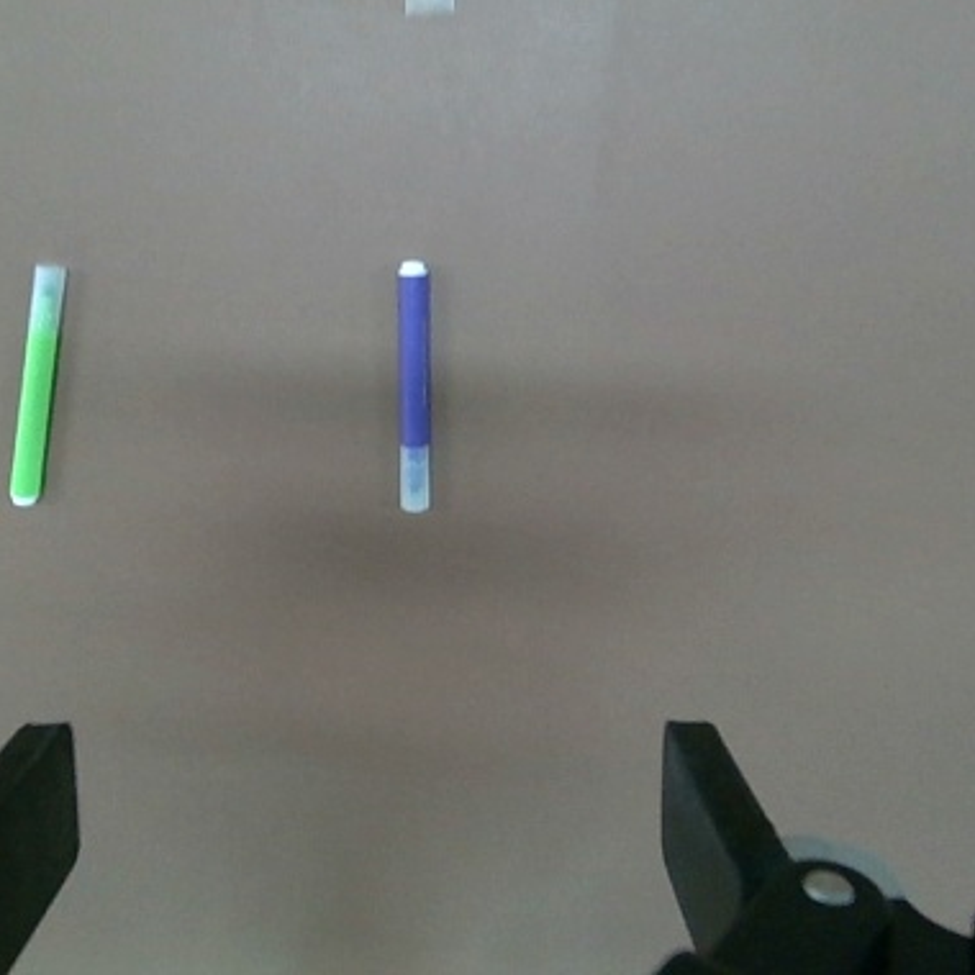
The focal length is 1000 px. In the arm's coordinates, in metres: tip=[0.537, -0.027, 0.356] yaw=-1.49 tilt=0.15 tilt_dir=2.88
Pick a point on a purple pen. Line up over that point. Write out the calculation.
Purple pen: pixel (411, 275)
Where the gripper would land: (449, 330)
Offset right in the image ≈ -0.019 m
Offset up in the image ≈ 0.030 m
Image right, in the arm's axes = (cos(yaw), sin(yaw)) = (cos(-1.49), sin(-1.49)) = (0.081, -0.997)
Image up, in the arm's axes = (-sin(yaw), cos(yaw)) = (0.997, 0.081)
Move = offset right · image right + offset up · image up = -0.019 · (0.081, -0.997) + 0.030 · (0.997, 0.081) = (0.028, 0.021) m
Goal = tip + move = (0.537, -0.027) + (0.028, 0.021) = (0.565, -0.006) m
Distance to move = √(0.028² + 0.021²) = 0.035 m
Lined up before the move (within 0.02 m)? 0.035 ≥ 0.02, so no
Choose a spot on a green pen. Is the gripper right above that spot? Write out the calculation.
Green pen: pixel (52, 275)
Where the gripper would land: (449, 330)
Offset right in the image ≈ -0.208 m
Offset up in the image ≈ 0.032 m
Image right, in the arm's axes = (cos(yaw), sin(yaw)) = (cos(-1.49), sin(-1.49)) = (0.081, -0.997)
Image up, in the arm's axes = (-sin(yaw), cos(yaw)) = (0.997, 0.081)
Move = offset right · image right + offset up · image up = -0.208 · (0.081, -0.997) + 0.032 · (0.997, 0.081) = (0.015, 0.210) m
Goal = tip + move = (0.537, -0.027) + (0.015, 0.210) = (0.552, 0.183) m
Distance to move = √(0.015² + 0.210²) = 0.211 m
Lined up (within 0.02 m)? 0.211 ≥ 0.02, so no
